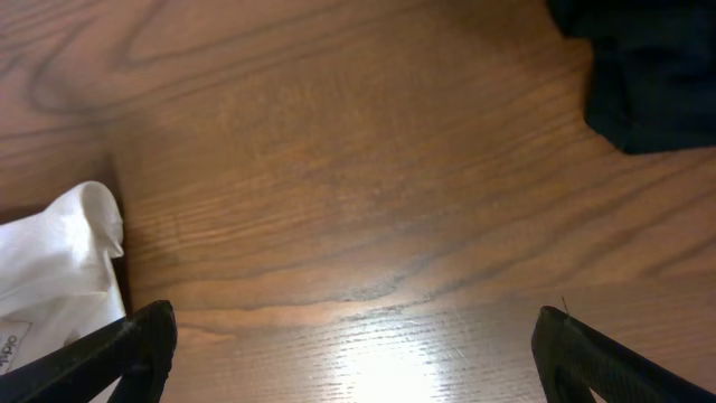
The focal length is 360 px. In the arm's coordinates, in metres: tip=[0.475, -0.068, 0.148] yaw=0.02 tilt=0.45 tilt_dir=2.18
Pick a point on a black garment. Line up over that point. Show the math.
Black garment: pixel (652, 35)
Going straight down, the gripper lands at: (416, 239)
Offset right in the image ~ 0.119 m
Offset up in the image ~ 0.114 m
Image right, in the arm's axes = (cos(yaw), sin(yaw)) = (cos(0.02), sin(0.02)) = (1.000, 0.020)
Image up, in the arm's axes = (-sin(yaw), cos(yaw)) = (-0.020, 1.000)
Move = offset right * image right + offset up * image up = 0.119 * (1.000, 0.020) + 0.114 * (-0.020, 1.000) = (0.117, 0.116) m
New position = tip + move = (0.475, -0.068) + (0.117, 0.116) = (0.592, 0.048) m
Length of the move = sqrt(0.117**2 + 0.116**2) = 0.165 m
Lined up before moving (within 0.02 m)? 0.165 >= 0.02, so no
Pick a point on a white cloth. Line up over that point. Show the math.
White cloth: pixel (60, 297)
Going straight down, the gripper lands at: (416, 239)
Offset right in the image ~ -0.280 m
Offset up in the image ~ -0.056 m
Image right, in the arm's axes = (cos(yaw), sin(yaw)) = (cos(0.02), sin(0.02)) = (1.000, 0.020)
Image up, in the arm's axes = (-sin(yaw), cos(yaw)) = (-0.020, 1.000)
Move = offset right * image right + offset up * image up = -0.280 * (1.000, 0.020) + (-0.056) * (-0.020, 1.000) = (-0.279, -0.062) m
New position = tip + move = (0.475, -0.068) + (-0.279, -0.062) = (0.196, -0.130) m
Length of the move = sqrt((-0.279)**2 + (-0.062)**2) = 0.286 m
Lined up before moving (within 0.02 m)? 0.286 >= 0.02, so no
